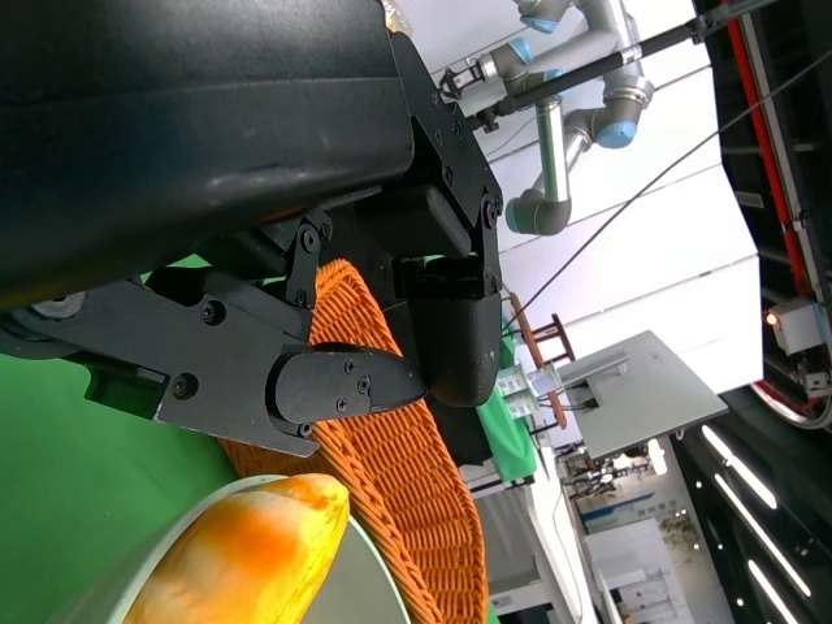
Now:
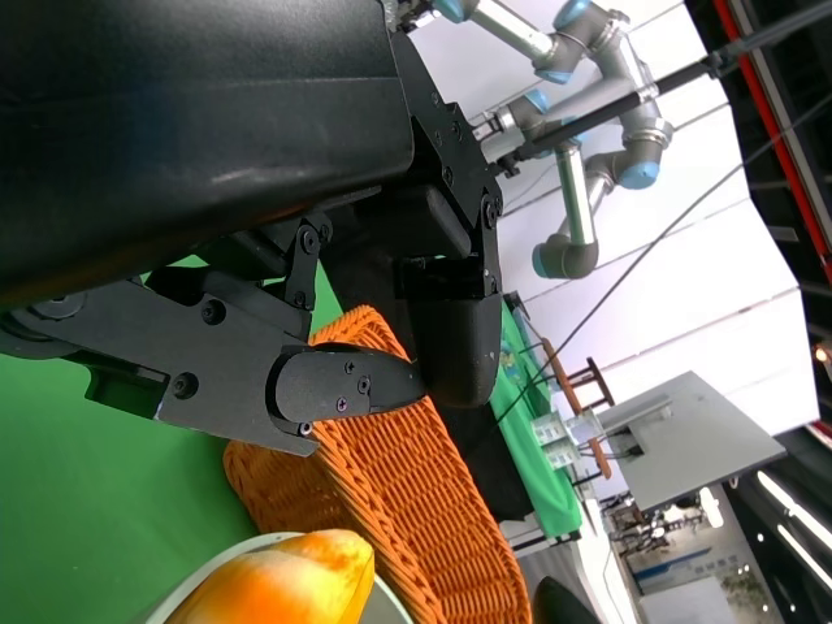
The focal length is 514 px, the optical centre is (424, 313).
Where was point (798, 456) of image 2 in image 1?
[740, 413]
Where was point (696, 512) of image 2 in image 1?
[643, 461]
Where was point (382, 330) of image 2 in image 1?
[357, 284]
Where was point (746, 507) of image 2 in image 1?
[689, 457]
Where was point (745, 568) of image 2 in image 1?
[682, 512]
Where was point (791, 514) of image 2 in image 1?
[728, 464]
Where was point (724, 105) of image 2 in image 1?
[706, 67]
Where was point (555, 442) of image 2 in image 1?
[516, 393]
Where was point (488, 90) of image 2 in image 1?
[471, 34]
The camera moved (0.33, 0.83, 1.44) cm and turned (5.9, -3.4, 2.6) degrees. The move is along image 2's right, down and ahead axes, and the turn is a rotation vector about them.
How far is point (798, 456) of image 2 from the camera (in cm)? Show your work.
Same point in image 1: (740, 413)
Lens distortion: small
Without the rotation = (740, 413) rotated by (-5.9, 3.4, -2.6) degrees = (798, 458)
Disparity in y = 458 - 456 = 2 px, too small to triangulate
Depth ≈ 402.5 cm
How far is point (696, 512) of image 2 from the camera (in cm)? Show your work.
Same point in image 1: (643, 461)
Lens distortion: small
Without the rotation = (643, 461) rotated by (-5.9, 3.4, -2.6) degrees = (697, 514)
Disparity in y = 514 - 512 = 2 px, too small to triangulate
Depth ≈ 421.9 cm
